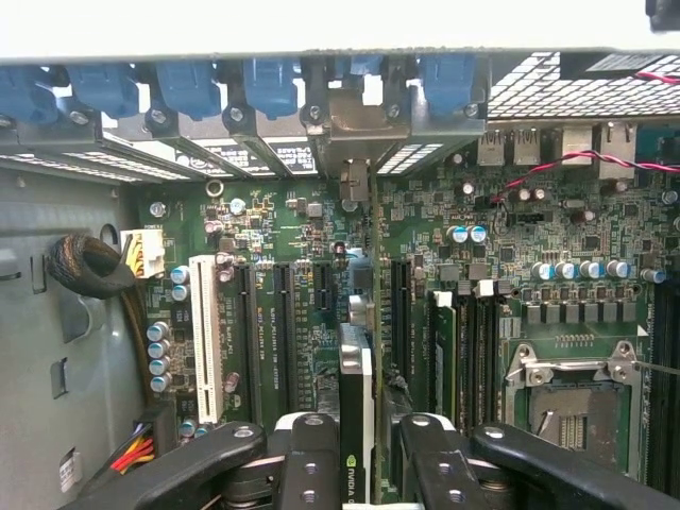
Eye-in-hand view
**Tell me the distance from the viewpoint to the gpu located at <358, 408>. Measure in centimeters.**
The gpu located at <358, 408> sits about 13.6 centimeters away.

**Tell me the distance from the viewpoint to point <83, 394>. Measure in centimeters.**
Point <83, 394> sits about 17.9 centimeters away.

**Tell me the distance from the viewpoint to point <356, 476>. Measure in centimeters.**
Point <356, 476> sits about 13.8 centimeters away.

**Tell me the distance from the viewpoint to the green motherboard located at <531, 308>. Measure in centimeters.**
The green motherboard located at <531, 308> sits about 22.1 centimeters away.

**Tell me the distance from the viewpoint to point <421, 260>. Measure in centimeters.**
Point <421, 260> sits about 22.2 centimeters away.

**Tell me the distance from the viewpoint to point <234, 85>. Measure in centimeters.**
Point <234, 85> sits about 10.2 centimeters away.

